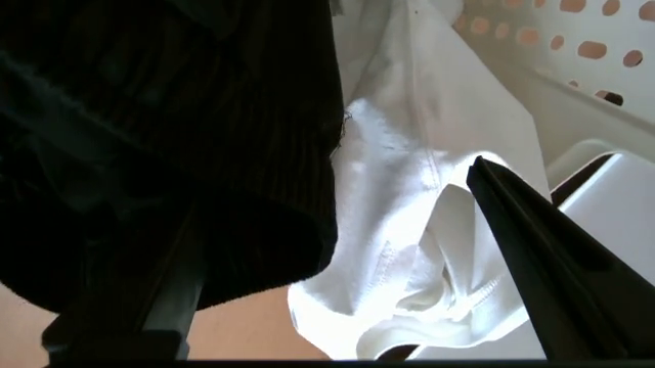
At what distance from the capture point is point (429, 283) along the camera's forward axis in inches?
8.32

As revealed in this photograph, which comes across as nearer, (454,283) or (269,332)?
(454,283)

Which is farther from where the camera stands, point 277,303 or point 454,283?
point 277,303

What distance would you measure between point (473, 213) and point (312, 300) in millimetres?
119

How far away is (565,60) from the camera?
0.301 metres

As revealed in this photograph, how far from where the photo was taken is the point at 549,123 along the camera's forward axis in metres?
0.295

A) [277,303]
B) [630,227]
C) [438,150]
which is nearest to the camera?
[438,150]

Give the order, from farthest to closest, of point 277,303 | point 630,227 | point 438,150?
point 277,303
point 630,227
point 438,150

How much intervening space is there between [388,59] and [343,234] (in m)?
0.118

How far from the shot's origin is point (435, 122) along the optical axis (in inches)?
7.68

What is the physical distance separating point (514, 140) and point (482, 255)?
8.1 centimetres

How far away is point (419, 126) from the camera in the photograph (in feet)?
0.631

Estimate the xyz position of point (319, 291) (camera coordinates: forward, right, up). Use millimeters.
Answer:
(202, -4, -66)

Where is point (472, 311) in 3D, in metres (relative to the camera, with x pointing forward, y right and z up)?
(0.213, 0.094, -0.082)

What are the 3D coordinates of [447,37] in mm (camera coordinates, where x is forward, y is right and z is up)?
(236, 87, 105)

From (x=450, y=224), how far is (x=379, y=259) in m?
0.057

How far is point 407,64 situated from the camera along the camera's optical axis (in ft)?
0.695

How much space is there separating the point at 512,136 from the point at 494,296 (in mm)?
107

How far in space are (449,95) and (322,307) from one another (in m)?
0.154

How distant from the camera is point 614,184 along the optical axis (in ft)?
0.868

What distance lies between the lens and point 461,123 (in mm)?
201

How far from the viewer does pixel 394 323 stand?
247 mm

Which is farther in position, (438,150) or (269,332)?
(269,332)
